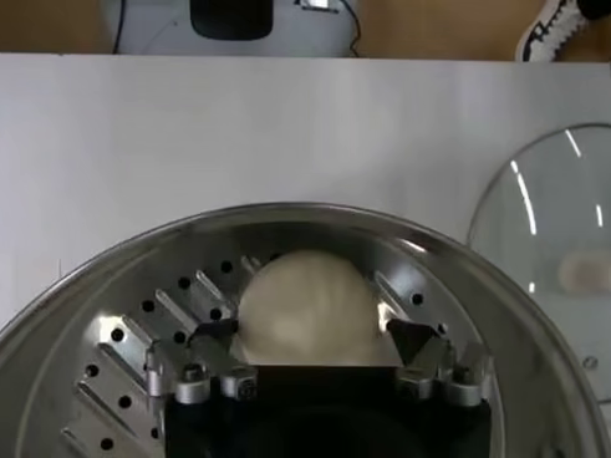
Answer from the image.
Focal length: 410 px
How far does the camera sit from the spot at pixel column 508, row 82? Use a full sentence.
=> The camera sees the spot at pixel column 508, row 82 at a depth of 16.2 in.
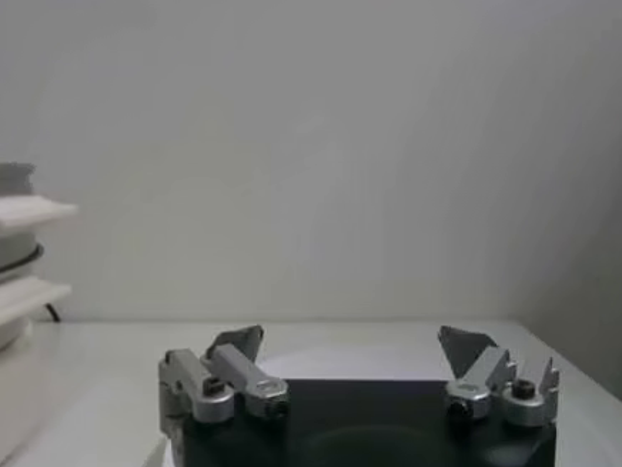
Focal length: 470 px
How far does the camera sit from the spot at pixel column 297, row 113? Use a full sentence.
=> The camera sees the spot at pixel column 297, row 113 at a depth of 24.5 in.
